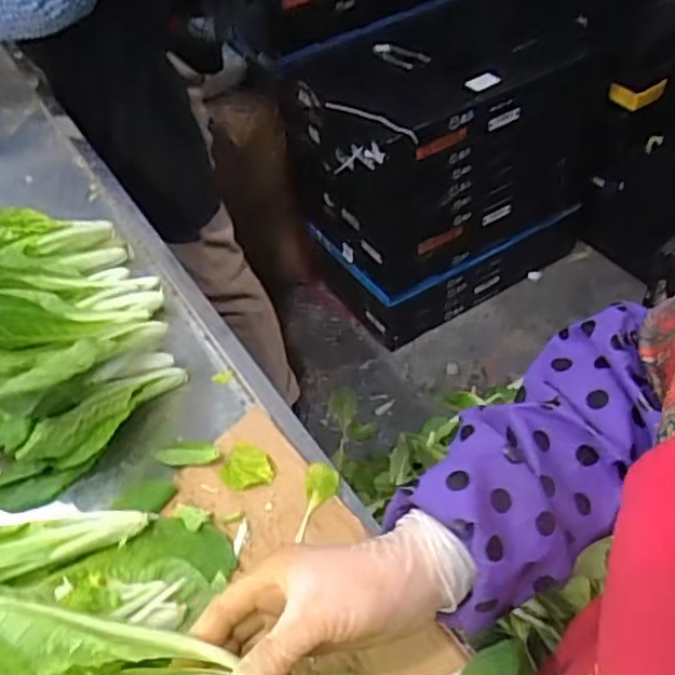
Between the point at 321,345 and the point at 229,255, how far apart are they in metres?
0.483

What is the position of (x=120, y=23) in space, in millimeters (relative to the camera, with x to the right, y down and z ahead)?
(-288, -416, 937)

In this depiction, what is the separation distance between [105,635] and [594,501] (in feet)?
0.865

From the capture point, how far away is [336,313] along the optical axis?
1694 millimetres

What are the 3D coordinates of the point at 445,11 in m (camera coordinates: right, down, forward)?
(0.234, -0.704, 1.524)

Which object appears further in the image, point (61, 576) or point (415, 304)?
point (415, 304)

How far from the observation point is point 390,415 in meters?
1.521

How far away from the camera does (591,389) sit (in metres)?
0.400

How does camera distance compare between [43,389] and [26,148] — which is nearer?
[43,389]

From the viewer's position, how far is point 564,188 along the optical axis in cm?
157.5

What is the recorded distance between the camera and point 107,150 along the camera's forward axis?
43.48 inches

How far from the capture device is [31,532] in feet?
1.641

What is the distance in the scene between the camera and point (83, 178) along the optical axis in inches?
33.97

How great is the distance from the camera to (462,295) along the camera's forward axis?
1.641 meters

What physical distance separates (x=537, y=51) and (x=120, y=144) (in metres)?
0.853

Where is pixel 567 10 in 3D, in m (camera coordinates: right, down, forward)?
(0.465, -0.660, 1.423)

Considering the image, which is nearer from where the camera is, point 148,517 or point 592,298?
point 148,517

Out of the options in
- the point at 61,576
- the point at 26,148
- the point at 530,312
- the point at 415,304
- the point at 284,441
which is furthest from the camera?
the point at 530,312

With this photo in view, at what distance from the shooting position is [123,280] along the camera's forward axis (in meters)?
0.714

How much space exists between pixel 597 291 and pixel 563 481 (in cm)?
150.4

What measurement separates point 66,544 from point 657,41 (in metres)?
1.398

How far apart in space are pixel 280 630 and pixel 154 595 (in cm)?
16.9

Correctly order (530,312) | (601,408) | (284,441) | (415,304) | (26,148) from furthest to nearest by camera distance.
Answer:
1. (530,312)
2. (415,304)
3. (26,148)
4. (284,441)
5. (601,408)
